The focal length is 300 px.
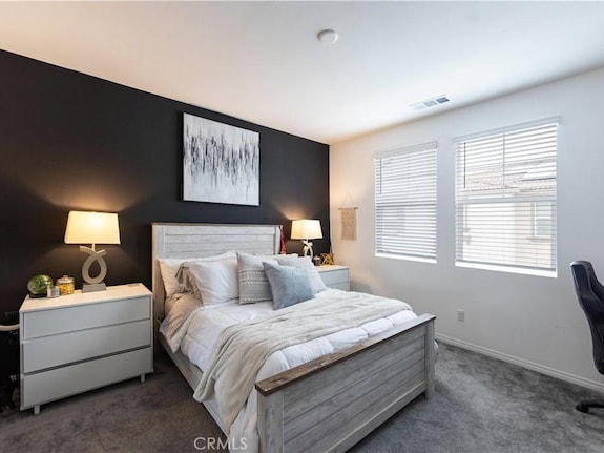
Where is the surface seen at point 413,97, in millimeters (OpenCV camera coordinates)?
(1136, -1315, 3021)

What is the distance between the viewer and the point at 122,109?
2.87 meters

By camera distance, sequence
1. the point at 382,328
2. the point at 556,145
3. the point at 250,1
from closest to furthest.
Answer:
1. the point at 250,1
2. the point at 382,328
3. the point at 556,145

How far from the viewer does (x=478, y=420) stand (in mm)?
2014

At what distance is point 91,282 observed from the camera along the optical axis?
8.45 feet

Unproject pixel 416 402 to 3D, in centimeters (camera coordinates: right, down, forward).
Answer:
(86, 132, 223)

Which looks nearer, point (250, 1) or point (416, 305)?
point (250, 1)

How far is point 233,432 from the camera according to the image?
59.9 inches

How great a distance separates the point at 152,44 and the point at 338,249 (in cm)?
343

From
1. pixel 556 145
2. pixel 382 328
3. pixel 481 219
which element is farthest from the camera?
pixel 481 219

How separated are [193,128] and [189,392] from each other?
2558 millimetres

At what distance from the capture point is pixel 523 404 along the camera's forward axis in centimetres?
221

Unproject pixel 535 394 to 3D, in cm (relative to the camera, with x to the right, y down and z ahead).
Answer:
(185, 133, 234)

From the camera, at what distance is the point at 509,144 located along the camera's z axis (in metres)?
2.97

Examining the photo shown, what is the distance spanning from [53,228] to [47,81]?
1231 millimetres

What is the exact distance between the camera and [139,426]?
1.95 metres

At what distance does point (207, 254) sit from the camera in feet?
10.8

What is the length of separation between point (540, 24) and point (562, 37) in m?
0.28

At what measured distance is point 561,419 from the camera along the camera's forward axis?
79.9 inches

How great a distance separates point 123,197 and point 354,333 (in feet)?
8.13

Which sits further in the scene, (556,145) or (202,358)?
(556,145)

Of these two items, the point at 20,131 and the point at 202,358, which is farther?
the point at 20,131

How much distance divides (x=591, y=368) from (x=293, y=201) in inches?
138
